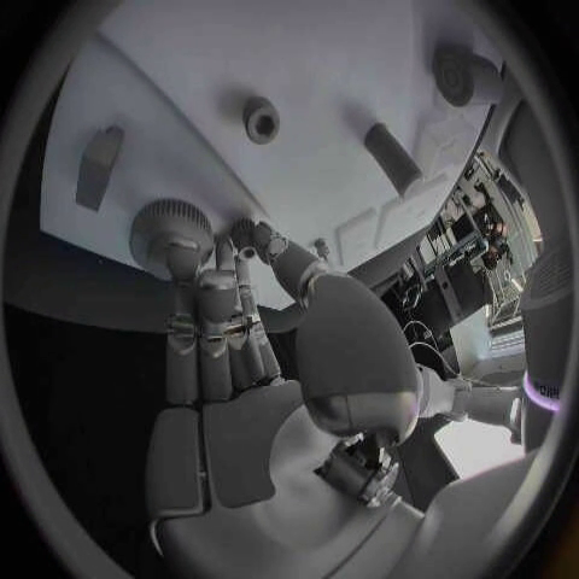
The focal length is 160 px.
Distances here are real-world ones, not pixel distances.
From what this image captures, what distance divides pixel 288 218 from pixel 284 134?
0.192ft

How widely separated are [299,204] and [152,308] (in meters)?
0.217

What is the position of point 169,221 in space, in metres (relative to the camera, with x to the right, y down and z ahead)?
(-0.068, -0.032, 0.079)

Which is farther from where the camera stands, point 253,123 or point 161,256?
point 161,256

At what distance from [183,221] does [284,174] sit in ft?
0.207

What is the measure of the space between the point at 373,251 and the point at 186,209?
0.956ft

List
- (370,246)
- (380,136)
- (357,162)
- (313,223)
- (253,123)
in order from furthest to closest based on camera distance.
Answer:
(370,246) > (313,223) > (357,162) > (380,136) > (253,123)

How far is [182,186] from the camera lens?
7.7 cm

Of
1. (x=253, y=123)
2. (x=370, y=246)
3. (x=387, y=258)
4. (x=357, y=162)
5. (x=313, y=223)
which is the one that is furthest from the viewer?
(x=387, y=258)

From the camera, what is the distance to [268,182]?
86 millimetres

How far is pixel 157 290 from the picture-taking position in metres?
0.152

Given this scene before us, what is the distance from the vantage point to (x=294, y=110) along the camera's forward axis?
56 mm

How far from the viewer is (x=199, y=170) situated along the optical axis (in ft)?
0.246

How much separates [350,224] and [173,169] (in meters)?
0.167

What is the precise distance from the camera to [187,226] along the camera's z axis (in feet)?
0.283

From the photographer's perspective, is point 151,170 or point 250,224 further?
point 250,224

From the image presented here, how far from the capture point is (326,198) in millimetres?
119

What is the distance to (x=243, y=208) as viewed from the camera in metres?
0.110

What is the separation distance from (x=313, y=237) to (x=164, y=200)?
0.457ft

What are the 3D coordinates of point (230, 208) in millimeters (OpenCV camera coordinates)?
(-38, -46, 106)

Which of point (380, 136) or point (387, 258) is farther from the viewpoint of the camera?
point (387, 258)

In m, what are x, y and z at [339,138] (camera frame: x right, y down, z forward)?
(0.030, -0.067, 0.073)

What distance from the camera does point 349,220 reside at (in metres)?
0.165
